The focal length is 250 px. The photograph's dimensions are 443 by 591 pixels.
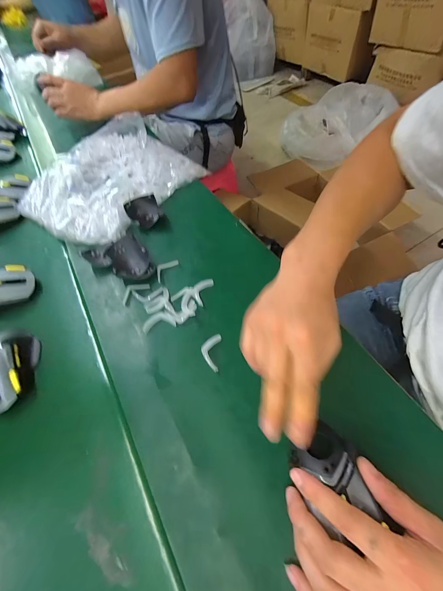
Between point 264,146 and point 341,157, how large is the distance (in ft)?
1.735

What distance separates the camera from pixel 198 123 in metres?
0.795

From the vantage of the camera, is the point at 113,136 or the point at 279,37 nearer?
the point at 113,136

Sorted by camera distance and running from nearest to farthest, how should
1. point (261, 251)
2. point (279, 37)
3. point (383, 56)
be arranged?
point (261, 251) < point (383, 56) < point (279, 37)

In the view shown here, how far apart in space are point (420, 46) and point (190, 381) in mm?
2129

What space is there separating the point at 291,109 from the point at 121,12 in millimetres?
1880

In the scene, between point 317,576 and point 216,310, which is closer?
point 317,576

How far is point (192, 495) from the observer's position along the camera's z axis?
10.17 inches

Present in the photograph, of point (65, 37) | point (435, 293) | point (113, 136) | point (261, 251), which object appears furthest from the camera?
point (65, 37)

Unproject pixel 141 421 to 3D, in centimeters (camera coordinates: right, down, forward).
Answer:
(-9.6, 15.1, 30.0)

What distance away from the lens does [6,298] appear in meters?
0.388

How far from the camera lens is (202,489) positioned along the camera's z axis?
0.261m

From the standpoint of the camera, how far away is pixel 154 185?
1.696ft

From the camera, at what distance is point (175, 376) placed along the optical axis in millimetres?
323

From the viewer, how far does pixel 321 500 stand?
0.702 ft

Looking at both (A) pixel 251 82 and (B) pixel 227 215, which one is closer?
(B) pixel 227 215

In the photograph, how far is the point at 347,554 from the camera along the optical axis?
19.7 centimetres

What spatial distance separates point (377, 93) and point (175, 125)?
149.4 cm

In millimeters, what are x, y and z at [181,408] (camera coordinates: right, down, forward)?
(-48, 137, 301)

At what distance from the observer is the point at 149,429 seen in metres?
0.294

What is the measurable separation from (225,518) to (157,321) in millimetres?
238

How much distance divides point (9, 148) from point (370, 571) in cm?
94.5

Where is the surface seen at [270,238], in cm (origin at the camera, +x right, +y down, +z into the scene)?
(20.0, -23.2, 101.5)
